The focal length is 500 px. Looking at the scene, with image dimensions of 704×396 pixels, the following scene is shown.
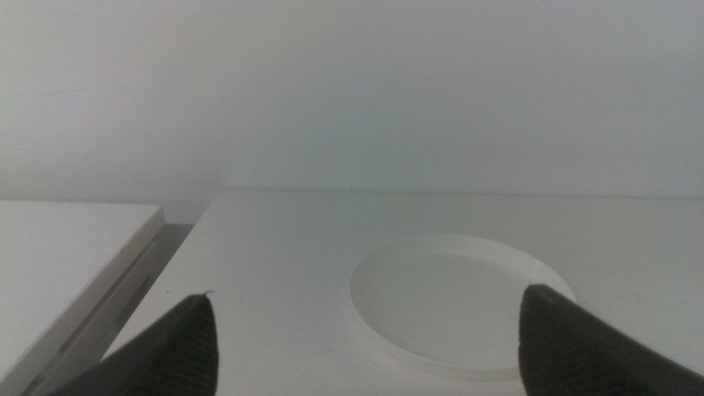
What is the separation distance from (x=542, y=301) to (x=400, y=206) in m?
0.499

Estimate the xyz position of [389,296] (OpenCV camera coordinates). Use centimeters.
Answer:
(2.8, 8.4, 43.6)

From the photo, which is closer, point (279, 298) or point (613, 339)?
point (613, 339)

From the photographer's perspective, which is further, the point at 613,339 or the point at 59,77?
the point at 59,77

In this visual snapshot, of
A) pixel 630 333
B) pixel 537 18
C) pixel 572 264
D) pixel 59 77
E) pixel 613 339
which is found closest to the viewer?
pixel 613 339

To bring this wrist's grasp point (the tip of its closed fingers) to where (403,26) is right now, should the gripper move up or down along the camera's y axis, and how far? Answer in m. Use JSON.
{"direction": "up", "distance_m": 0.222}

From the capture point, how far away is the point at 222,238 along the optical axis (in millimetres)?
533

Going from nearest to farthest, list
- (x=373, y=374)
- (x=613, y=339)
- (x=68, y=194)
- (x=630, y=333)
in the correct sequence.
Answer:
(x=613, y=339), (x=373, y=374), (x=630, y=333), (x=68, y=194)

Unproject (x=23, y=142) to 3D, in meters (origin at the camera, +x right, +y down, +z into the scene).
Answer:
(-0.424, -0.074, 0.635)

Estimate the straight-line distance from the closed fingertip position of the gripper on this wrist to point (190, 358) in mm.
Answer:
42

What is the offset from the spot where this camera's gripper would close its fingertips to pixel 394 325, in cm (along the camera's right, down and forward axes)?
(2.6, 7.2, 28.2)

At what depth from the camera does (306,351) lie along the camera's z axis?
37.4 cm

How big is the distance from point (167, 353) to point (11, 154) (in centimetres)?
69.3

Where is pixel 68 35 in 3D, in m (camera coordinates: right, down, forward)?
(-0.332, -0.190, 0.574)

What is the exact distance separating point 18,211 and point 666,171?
0.780 m

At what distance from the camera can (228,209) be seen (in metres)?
0.595

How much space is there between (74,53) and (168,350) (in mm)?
607

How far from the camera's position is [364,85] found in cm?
58.6

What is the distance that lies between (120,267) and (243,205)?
15.8 centimetres

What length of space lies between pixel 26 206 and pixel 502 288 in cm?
55.2

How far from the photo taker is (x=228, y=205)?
60.8cm

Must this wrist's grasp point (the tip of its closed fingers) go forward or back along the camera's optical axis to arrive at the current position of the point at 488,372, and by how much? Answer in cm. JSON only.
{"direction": "forward", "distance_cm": 22.5}

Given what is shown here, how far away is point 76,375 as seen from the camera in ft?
1.383

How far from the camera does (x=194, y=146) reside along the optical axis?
62.9cm

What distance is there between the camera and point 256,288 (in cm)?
44.7

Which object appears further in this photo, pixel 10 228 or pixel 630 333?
pixel 10 228

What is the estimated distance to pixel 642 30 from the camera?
54.7 centimetres
